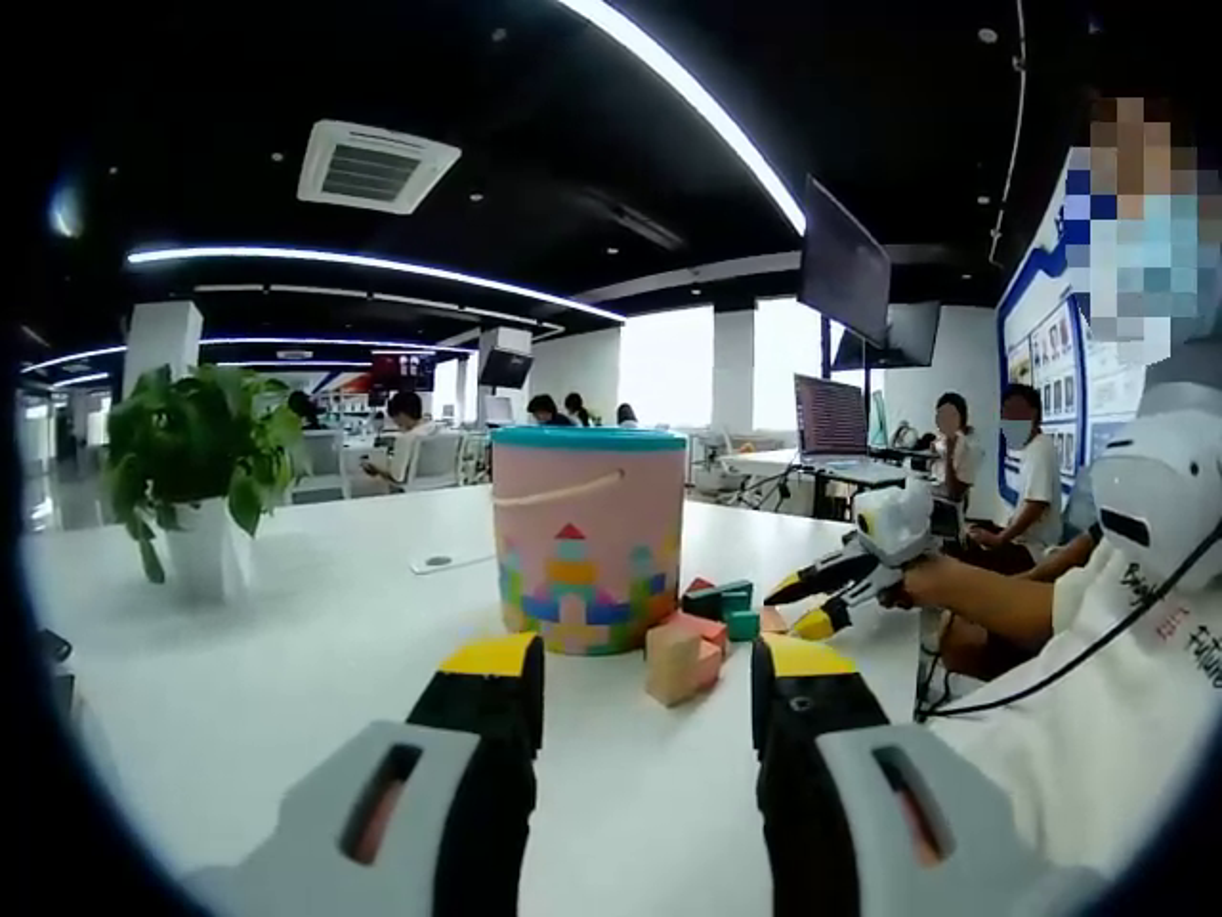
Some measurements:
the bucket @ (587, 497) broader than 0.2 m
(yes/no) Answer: no
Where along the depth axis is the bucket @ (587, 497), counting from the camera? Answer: It's about 0.32 m away.
